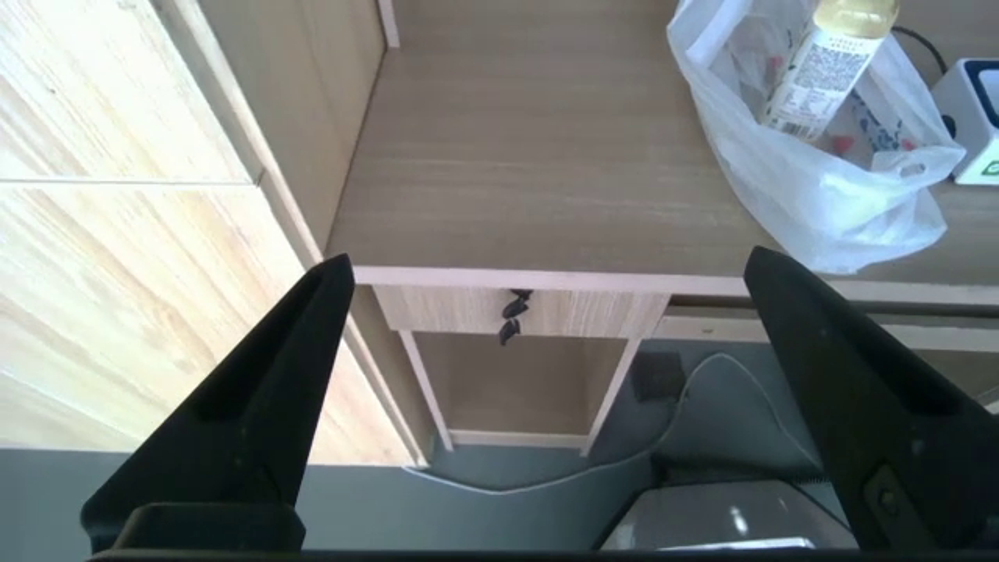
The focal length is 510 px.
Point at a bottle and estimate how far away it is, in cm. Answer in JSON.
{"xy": [848, 28], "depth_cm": 39.8}
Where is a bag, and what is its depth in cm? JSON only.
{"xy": [848, 211], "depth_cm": 35.6}
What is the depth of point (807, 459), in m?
0.977
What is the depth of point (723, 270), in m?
0.422
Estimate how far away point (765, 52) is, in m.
0.539
